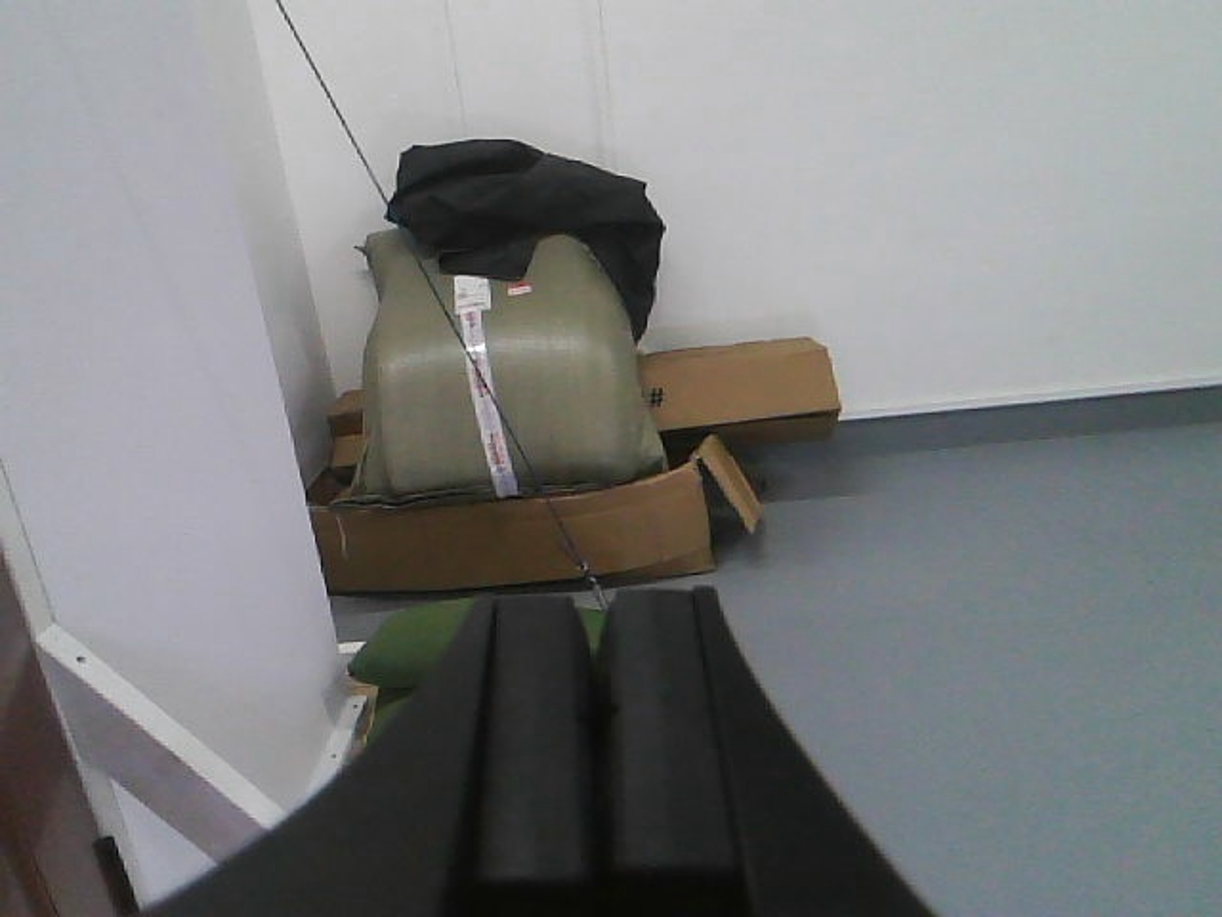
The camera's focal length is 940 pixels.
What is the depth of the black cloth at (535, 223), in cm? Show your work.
Physical size ~ 63.1 cm
Edge pixels: (396, 174), (658, 268)
Size in pixels = sqrt((658 - 396)**2 + (268 - 174)**2) = 278 px
Distance from the camera = focal length * physical size / size in pixels = 940 * 63.1 / 278 = 213.4 cm
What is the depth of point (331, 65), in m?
2.254
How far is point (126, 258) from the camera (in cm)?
109.8
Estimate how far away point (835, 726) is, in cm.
153.9
